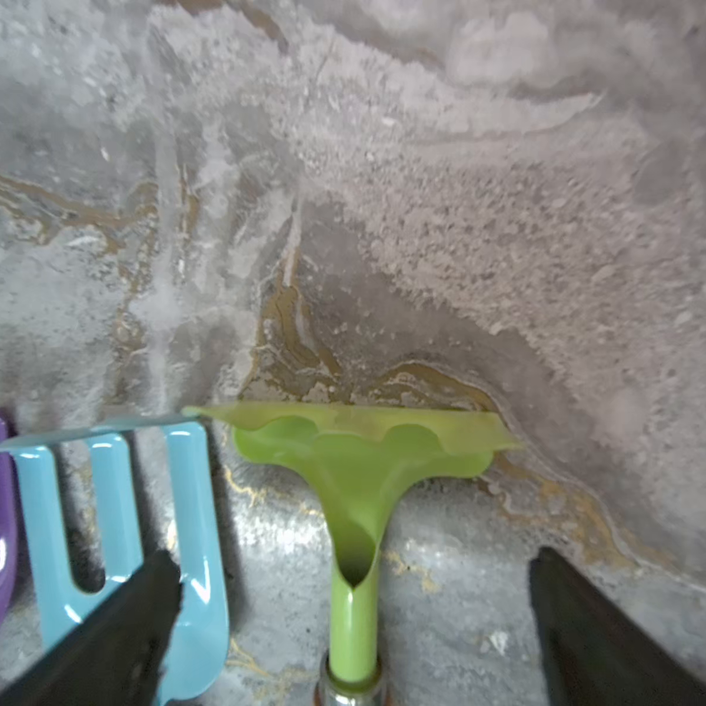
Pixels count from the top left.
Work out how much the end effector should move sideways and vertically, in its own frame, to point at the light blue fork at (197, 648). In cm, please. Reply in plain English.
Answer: Aligning the claw with the light blue fork at (197, 648) in the gripper frame takes 5.3 cm to the left and 5.2 cm down.
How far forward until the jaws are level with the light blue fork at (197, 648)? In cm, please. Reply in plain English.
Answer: The forward offset of the light blue fork at (197, 648) from the gripper's fingertips along the tool axis is 1.2 cm.
